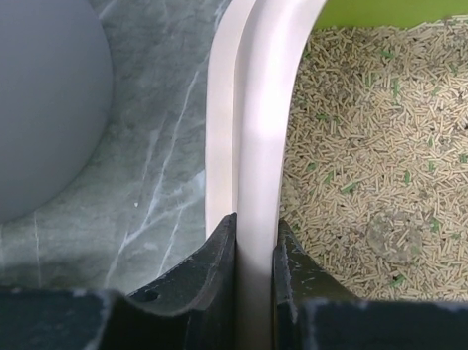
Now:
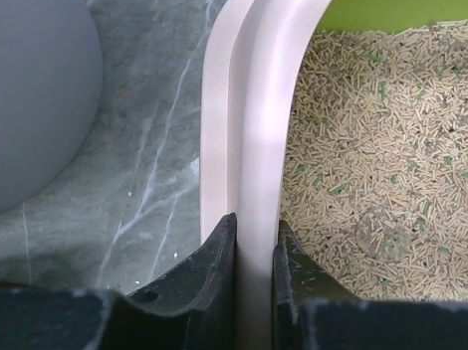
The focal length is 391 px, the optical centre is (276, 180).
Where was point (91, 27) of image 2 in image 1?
[101, 40]
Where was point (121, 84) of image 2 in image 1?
[130, 96]
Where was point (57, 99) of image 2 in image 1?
[64, 115]
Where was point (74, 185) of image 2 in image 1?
[83, 195]
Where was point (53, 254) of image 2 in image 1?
[62, 261]
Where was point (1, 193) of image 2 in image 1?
[12, 203]
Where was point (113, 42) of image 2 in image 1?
[123, 54]
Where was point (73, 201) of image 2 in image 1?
[81, 210]
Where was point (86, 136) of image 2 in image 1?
[95, 147]
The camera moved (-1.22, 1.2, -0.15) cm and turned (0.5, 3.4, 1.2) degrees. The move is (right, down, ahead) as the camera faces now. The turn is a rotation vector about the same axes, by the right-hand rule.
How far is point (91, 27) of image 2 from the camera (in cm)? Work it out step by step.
Match in image 1: (101, 40)
Lens distortion: small
With the camera's turn undone = (101, 40) rotated by (-0.5, -3.4, -1.2) degrees = (70, 44)
Shift in x = 70 − 91 = -21 px
Pixels from centre = 70 − 276 = -206 px
Depth = (focal length × move right − pixels from centre × move ahead) ÷ shift = (391 × (-1.22) − (-206) × (-0.15)) ÷ (-21) = (-477.02 − 30.9) ÷ (-21) = -507.92 ÷ (-21) = 24.2 cm
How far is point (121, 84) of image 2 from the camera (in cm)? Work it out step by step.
Match in image 1: (130, 96)
Lens distortion: small
With the camera's turn undone = (130, 96) rotated by (-0.5, -3.4, -1.2) degrees = (101, 101)
Shift in x = 101 − 121 = -20 px
Pixels from centre = 101 − 276 = -175 px
Depth = (focal length × move right − pixels from centre × move ahead) ÷ shift = (391 × (-1.22) − (-175) × (-0.15)) ÷ (-20) = (-477.02 − 26.25) ÷ (-20) = -503.27 ÷ (-20) = 25.2 cm
